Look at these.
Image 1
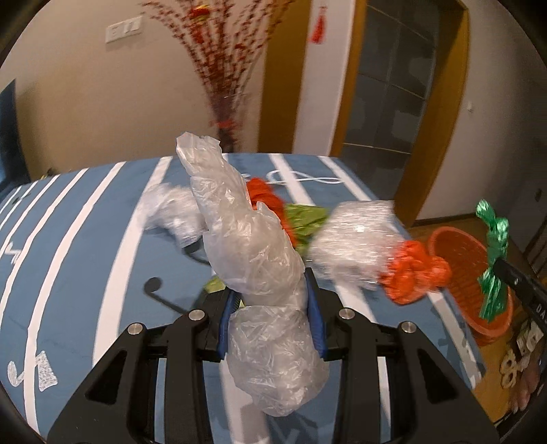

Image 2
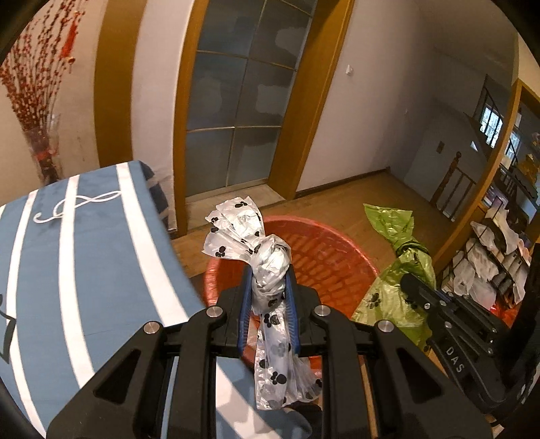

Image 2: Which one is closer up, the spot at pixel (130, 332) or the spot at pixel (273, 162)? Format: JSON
{"estimate": "spot at pixel (130, 332)"}

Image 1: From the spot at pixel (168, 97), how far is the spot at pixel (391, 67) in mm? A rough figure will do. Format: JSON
{"estimate_mm": 1368}

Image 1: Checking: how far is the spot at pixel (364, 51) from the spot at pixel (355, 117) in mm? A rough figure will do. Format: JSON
{"estimate_mm": 477}

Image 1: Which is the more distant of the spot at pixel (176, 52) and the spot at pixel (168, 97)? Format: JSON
{"estimate": "spot at pixel (168, 97)"}

